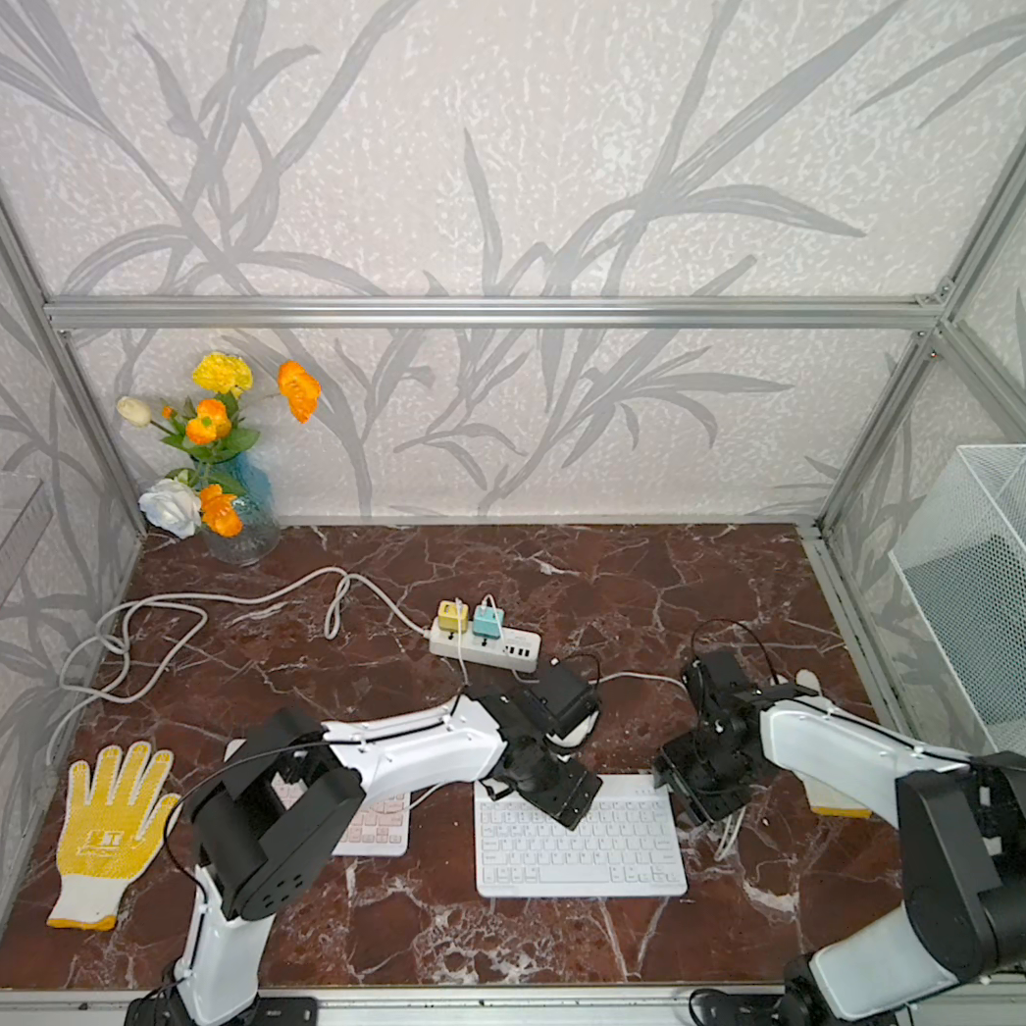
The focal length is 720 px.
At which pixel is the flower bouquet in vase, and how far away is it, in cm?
(224, 496), 89.9 cm
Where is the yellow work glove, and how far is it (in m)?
(111, 829), 0.887 m
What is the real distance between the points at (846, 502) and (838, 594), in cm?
16.8
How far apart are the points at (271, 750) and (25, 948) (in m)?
0.549
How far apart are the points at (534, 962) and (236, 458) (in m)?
0.775
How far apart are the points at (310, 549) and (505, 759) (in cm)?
65.3
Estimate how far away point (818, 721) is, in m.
0.617
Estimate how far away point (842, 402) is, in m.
1.105
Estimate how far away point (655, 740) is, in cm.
97.1
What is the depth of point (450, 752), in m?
0.597
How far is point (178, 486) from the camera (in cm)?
87.5
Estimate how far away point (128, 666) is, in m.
1.044
